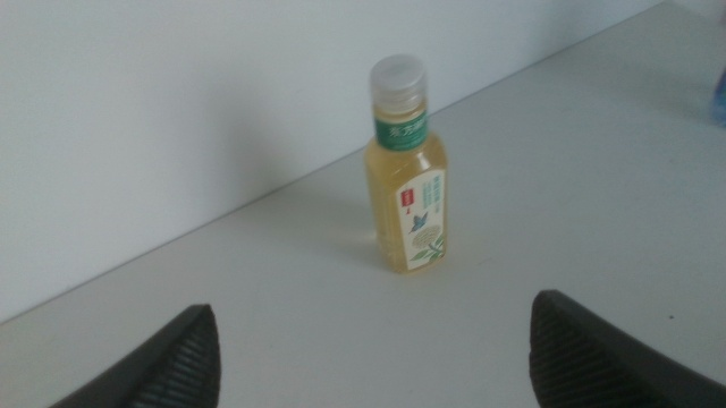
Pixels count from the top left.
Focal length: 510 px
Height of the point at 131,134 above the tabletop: 6 inches.
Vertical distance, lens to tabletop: 16 inches.
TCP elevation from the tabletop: 12 inches.
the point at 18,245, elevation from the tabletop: 3 inches.
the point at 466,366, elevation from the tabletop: 0 inches.
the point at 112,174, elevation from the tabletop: 4 inches.
